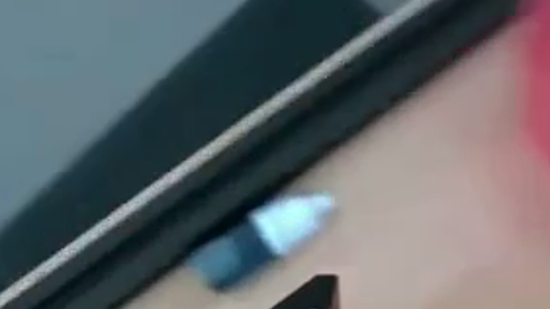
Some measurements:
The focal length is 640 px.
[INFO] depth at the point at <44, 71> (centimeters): 129
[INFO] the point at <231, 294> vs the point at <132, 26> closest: point at <231, 294>
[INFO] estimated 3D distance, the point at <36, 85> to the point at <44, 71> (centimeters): 3
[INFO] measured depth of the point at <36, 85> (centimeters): 129
